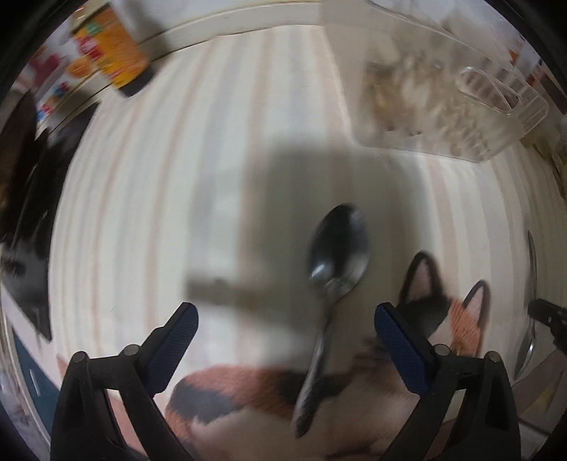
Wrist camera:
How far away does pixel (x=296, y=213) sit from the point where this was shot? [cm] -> 13.7 cm
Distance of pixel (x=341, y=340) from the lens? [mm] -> 120 mm
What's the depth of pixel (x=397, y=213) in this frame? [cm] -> 13.0 cm
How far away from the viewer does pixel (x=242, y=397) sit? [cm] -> 11.8 cm
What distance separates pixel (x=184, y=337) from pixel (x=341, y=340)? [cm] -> 8.9 cm
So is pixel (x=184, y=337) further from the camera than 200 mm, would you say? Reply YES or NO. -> NO
